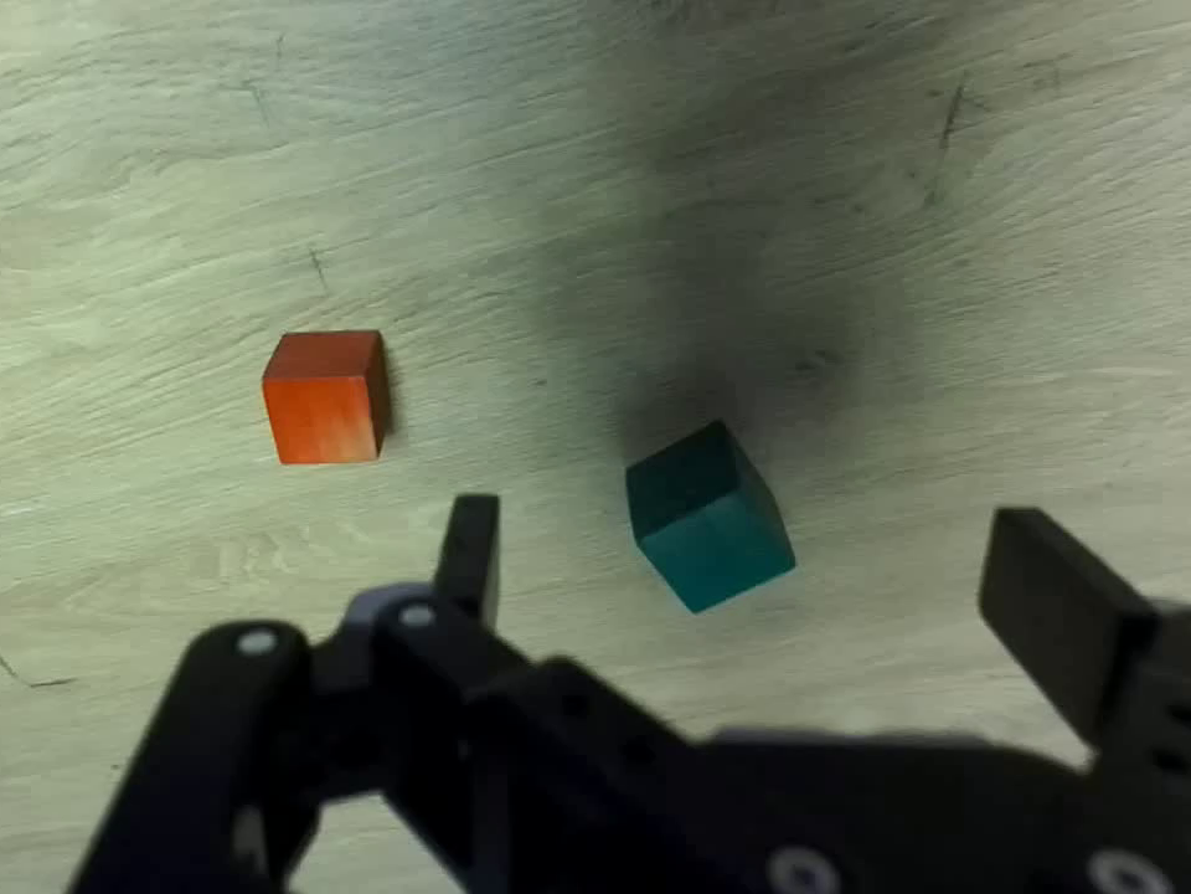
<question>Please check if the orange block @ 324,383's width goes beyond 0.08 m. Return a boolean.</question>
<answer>false</answer>
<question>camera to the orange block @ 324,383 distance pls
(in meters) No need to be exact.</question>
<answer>roughly 0.34 m</answer>
